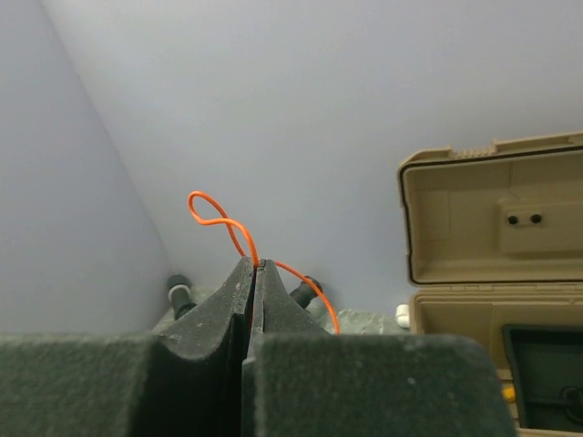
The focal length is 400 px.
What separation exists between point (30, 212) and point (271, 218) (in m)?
0.476

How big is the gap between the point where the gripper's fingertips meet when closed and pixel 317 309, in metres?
0.796

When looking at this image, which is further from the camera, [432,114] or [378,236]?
[378,236]

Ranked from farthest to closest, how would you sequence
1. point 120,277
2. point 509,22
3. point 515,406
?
1. point 120,277
2. point 515,406
3. point 509,22

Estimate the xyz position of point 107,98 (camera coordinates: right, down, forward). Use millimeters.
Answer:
(-406, -263, 844)

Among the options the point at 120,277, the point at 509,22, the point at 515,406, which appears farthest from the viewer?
the point at 120,277

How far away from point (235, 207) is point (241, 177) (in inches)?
3.34

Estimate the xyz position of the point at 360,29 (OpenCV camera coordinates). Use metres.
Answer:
(0.101, -0.277, 0.582)

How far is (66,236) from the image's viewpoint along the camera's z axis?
2.653ft

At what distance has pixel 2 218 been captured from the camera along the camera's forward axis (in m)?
0.691

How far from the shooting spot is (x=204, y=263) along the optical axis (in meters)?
1.030

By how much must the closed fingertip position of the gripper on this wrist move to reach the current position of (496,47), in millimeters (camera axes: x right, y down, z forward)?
(285, -245, 385)

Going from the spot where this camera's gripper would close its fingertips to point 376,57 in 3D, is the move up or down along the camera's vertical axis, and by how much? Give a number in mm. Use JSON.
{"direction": "up", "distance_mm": 258}

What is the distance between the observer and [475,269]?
642 millimetres

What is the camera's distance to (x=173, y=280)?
105.8 cm

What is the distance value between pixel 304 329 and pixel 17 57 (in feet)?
2.880

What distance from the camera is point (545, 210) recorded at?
0.554 metres

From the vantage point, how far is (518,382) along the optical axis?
0.573 m

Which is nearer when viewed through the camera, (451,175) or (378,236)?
(451,175)

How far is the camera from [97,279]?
87.6 cm

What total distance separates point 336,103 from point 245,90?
0.170 meters

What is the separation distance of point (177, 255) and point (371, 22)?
0.752 meters

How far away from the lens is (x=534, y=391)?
1.948 feet

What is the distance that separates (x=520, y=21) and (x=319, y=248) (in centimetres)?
51.3

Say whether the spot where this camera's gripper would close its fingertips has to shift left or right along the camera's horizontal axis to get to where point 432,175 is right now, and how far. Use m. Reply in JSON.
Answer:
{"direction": "right", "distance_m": 0.207}

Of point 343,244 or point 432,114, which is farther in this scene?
point 343,244

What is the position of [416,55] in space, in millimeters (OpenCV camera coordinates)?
(179, -233, 573)
